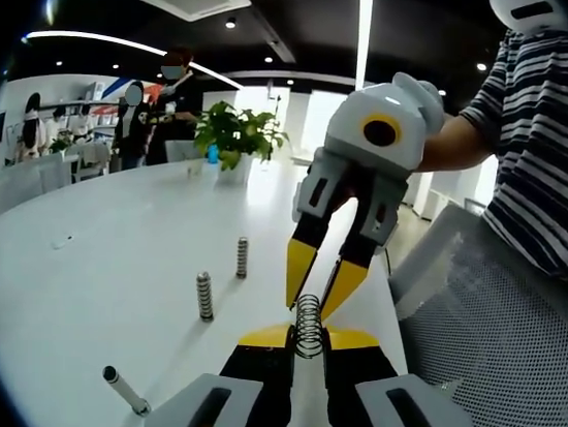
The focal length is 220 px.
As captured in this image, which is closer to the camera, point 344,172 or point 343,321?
point 344,172

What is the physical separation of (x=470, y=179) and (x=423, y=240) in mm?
3996

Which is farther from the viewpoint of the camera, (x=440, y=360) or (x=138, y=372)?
(x=440, y=360)

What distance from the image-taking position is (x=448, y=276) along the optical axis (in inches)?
9.03

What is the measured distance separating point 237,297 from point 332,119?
0.722 ft

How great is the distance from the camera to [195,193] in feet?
2.131

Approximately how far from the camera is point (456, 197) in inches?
120.91

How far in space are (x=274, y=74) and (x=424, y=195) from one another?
3.880 m

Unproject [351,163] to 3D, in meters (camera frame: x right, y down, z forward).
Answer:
(0.055, -0.042, 0.171)

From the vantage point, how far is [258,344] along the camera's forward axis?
0.270 feet

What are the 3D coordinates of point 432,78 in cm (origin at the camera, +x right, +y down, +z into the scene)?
(240.6, -236.7, 251.4)

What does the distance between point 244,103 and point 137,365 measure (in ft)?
17.466

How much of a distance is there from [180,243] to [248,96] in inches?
200.44

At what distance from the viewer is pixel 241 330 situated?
0.200 meters

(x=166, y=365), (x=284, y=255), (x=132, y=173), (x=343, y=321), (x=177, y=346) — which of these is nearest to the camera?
(x=166, y=365)

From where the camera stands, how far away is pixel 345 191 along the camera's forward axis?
0.600ft

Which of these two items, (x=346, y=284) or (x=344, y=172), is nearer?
(x=346, y=284)

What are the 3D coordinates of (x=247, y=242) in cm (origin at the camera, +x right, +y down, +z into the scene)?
(-4.6, 3.6, 26.9)

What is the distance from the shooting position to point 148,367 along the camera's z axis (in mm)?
128

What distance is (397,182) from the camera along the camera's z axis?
0.164 meters

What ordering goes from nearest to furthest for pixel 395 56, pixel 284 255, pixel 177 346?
1. pixel 177 346
2. pixel 284 255
3. pixel 395 56

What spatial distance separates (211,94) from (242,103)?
93.8 centimetres

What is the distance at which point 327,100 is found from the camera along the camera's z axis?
13.706ft
